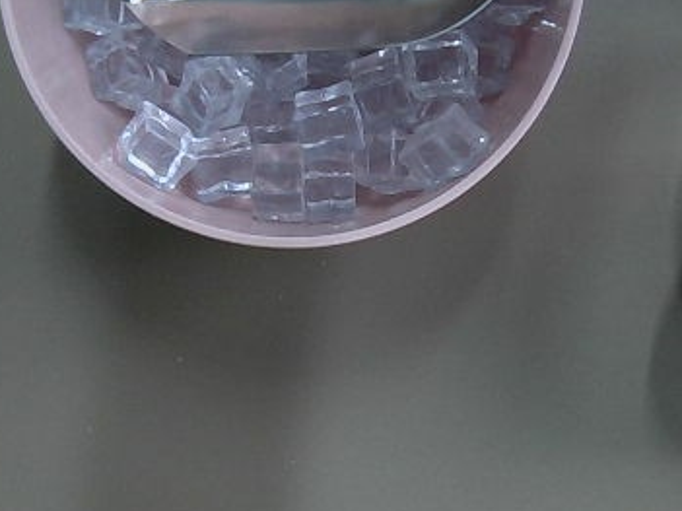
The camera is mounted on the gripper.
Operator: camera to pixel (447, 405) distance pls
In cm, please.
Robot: Approximately 38.7 cm.
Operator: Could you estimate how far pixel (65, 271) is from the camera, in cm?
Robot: Approximately 40.0 cm.
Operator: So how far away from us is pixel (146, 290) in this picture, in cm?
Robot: Approximately 39.8 cm.
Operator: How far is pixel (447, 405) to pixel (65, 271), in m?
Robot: Approximately 0.178 m.
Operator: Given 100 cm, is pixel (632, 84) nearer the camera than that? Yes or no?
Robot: Yes.
